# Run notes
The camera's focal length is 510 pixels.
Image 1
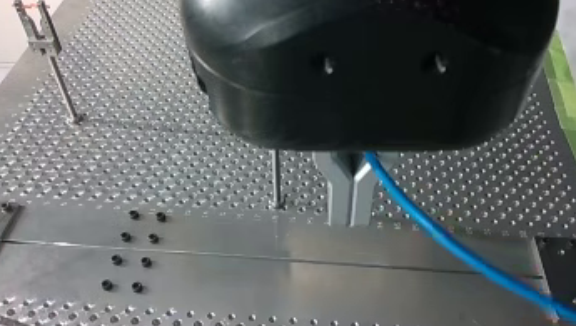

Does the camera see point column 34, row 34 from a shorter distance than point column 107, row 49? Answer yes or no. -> Yes.
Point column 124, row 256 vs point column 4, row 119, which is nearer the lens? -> Point column 124, row 256.
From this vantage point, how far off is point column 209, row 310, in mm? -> Roughly 500 millimeters.
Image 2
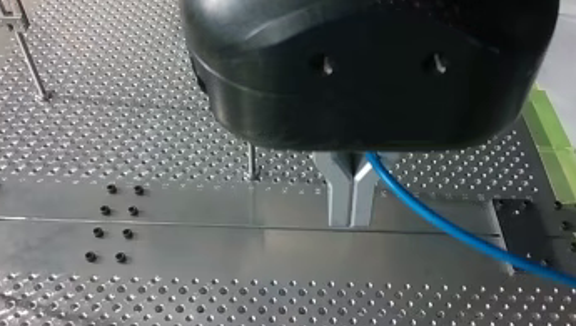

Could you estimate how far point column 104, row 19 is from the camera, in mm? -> Roughly 812 millimeters.
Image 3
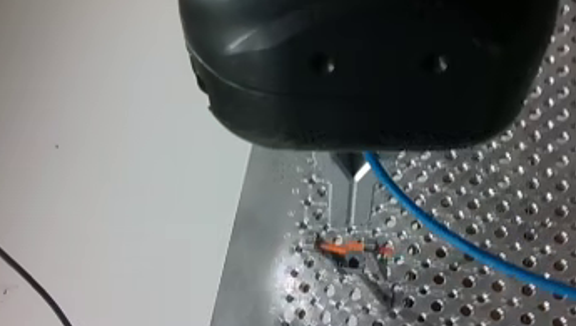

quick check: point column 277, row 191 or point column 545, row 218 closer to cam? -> Point column 545, row 218.
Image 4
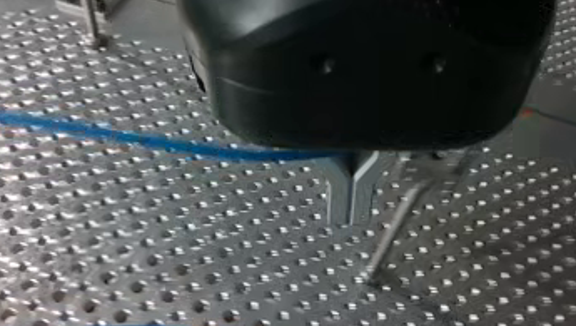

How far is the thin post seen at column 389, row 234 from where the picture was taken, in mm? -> Roughly 306 millimeters.
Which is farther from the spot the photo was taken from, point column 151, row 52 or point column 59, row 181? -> Point column 151, row 52.
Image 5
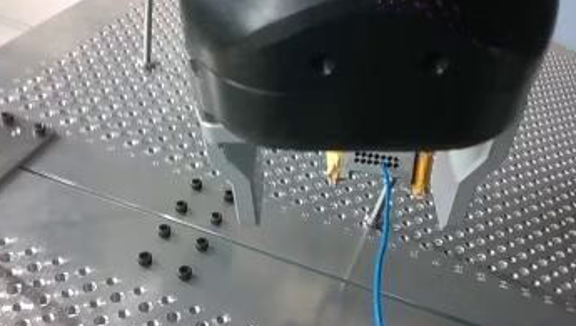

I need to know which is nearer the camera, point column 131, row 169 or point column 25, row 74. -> Point column 131, row 169.
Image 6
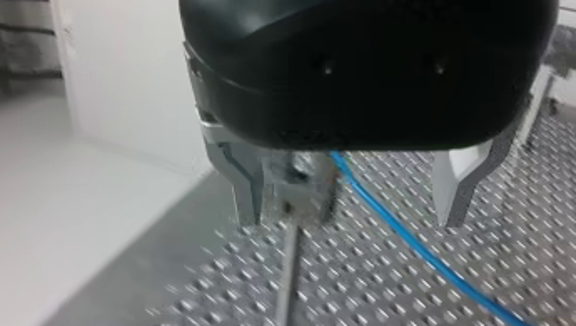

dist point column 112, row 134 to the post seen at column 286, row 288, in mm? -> Roughly 1531 millimeters.
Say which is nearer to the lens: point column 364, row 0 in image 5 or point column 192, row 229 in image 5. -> Point column 364, row 0 in image 5.
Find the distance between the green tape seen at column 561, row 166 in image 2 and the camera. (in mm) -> Roughly 667 millimeters.
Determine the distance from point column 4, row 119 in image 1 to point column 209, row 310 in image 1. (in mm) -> Roughly 403 millimeters.
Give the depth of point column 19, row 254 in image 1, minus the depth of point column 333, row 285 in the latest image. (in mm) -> 214 millimeters.
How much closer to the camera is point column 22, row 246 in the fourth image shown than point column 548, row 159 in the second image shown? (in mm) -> 345 millimeters.
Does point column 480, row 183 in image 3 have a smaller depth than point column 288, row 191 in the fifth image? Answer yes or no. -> Yes.
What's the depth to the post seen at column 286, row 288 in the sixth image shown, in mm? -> Roughly 243 millimeters.
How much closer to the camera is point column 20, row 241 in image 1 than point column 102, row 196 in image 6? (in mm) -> 944 millimeters.
